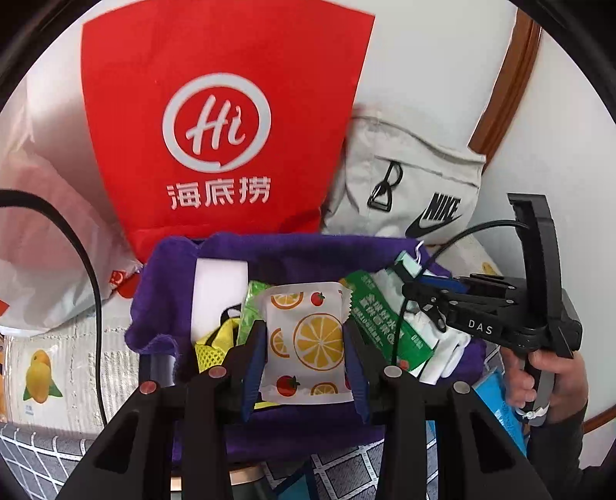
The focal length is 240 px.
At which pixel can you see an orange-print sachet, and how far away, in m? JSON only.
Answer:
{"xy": [308, 339], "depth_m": 0.114}

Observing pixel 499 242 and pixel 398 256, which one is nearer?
pixel 398 256

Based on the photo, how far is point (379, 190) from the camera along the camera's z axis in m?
0.27

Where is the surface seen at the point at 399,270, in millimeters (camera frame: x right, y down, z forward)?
(115, 5, 269)

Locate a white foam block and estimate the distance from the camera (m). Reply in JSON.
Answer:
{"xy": [220, 292], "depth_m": 0.188}

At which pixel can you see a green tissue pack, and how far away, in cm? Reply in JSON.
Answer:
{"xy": [385, 319], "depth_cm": 22.5}

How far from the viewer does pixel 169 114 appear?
0.417ft

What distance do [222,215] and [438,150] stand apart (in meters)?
0.30

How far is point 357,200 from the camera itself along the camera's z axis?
273mm

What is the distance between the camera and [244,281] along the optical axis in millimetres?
204

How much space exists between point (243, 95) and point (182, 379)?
207 mm

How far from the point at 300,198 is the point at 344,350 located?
0.546 ft

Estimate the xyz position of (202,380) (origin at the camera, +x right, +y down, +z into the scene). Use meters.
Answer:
(-0.037, 0.041, 0.072)

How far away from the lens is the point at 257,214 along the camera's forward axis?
0.759ft

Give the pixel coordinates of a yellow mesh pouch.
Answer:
(216, 346)

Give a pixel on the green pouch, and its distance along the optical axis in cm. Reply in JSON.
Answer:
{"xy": [250, 312], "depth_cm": 16.1}

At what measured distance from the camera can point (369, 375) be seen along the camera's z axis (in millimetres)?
79

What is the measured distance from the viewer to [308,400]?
11.3cm

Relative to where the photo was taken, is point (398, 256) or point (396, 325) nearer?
point (396, 325)

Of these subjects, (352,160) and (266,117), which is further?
(352,160)

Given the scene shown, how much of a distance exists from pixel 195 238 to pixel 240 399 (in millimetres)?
202

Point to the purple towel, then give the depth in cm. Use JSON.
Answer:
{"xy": [308, 254], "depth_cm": 27.1}

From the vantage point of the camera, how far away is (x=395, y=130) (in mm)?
235
